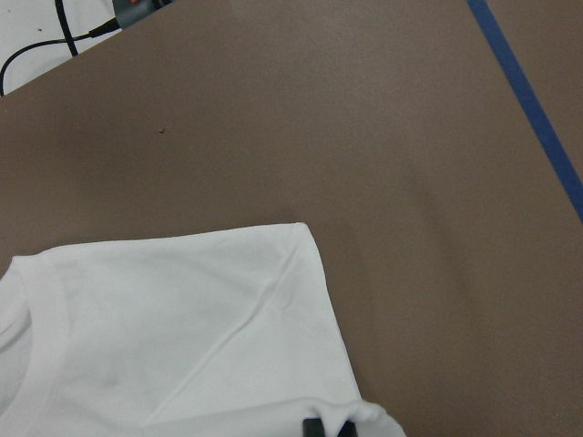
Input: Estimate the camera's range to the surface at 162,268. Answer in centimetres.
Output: 27.7 centimetres
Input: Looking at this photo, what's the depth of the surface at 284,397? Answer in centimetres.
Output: 25.7 centimetres
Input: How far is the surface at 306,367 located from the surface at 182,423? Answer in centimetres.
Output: 7.9 centimetres
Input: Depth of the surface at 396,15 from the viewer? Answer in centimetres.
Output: 26.8 centimetres
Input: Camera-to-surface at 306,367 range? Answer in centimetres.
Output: 25.6 centimetres
